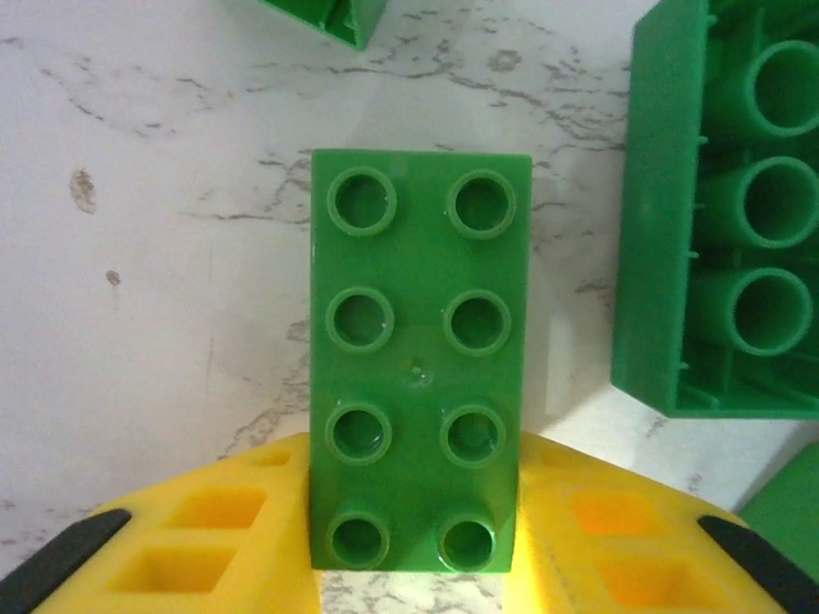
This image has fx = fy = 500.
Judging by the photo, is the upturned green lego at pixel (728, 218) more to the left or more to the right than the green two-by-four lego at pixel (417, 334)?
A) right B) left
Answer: A) right
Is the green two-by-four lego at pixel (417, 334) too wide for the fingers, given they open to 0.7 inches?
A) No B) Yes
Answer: B) Yes
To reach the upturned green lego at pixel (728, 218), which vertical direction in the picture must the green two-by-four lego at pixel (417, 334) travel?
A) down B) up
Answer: B) up
